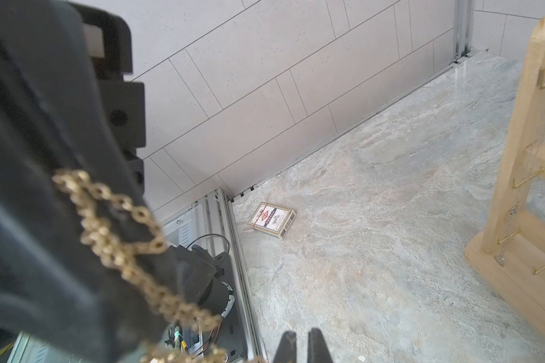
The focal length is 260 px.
Prompt: I'd like to know the width of the small printed box. Use inches. Just the number.
Response: 2.3

Prompt: The wooden stand — depth (inches)? Just the number.
Response: 10.3

